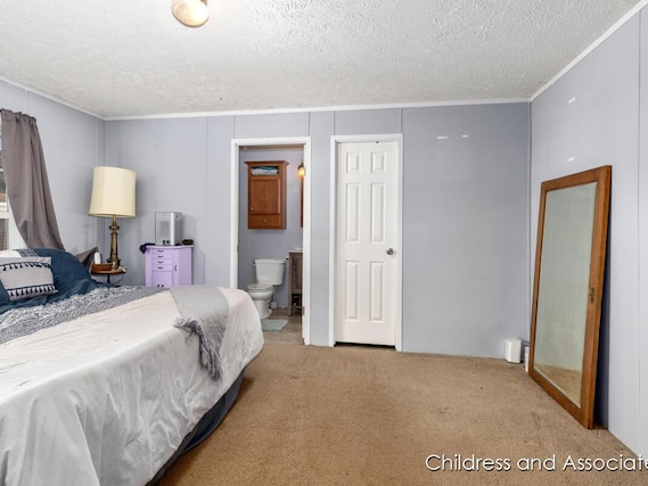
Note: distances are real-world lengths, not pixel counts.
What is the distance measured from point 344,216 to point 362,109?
3.51ft

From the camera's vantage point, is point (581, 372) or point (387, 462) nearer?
point (387, 462)

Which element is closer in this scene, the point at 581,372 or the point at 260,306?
the point at 581,372

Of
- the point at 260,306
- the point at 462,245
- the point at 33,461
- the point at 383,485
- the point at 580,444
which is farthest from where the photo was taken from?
the point at 260,306

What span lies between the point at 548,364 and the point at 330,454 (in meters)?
1.83

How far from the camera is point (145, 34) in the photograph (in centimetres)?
215

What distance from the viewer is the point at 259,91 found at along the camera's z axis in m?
3.06

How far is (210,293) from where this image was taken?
7.48ft

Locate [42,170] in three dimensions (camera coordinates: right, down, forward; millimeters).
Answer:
(-2437, -631, 2938)

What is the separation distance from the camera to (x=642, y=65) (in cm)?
189

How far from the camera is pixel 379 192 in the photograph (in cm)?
354

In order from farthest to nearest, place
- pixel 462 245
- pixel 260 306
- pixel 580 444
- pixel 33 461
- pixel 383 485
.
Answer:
1. pixel 260 306
2. pixel 462 245
3. pixel 580 444
4. pixel 383 485
5. pixel 33 461

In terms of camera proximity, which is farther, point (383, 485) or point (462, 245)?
point (462, 245)

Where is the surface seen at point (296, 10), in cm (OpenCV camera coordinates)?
(-15, -130, 193)

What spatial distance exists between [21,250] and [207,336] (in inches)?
71.4

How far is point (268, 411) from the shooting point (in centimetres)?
223

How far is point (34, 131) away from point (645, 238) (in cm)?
438

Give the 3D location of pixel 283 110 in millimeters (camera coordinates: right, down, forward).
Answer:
(-423, -1349, 3531)

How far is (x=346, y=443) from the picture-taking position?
75.8 inches

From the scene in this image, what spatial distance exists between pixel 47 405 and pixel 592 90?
127 inches

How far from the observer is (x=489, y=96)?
10.4ft

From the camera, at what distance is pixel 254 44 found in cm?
228

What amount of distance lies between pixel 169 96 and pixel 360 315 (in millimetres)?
2820
